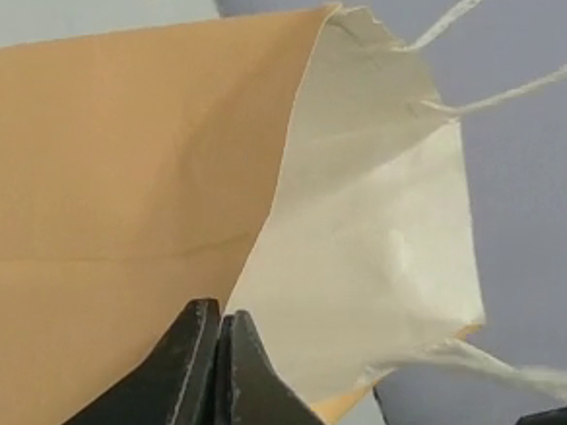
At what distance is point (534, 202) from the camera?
84.0cm

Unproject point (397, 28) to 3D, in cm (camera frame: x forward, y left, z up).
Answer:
(90.0, -13.1, 21.4)

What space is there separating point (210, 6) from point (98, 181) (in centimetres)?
77.7

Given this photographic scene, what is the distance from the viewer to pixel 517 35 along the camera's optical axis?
2.724ft

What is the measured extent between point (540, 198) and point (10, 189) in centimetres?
71.5

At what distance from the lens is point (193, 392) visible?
0.316 ft

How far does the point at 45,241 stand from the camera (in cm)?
20.5

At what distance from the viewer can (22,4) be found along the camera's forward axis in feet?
2.23

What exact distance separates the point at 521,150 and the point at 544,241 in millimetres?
102

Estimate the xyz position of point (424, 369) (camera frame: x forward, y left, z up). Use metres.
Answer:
(0.928, -0.169, -0.190)

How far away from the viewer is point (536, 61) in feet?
2.70

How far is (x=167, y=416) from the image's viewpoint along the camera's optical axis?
8.8 cm

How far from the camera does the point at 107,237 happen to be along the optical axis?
198 millimetres

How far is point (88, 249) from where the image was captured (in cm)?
19.9

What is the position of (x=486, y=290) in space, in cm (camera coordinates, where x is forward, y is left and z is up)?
(87.7, -22.9, -8.9)
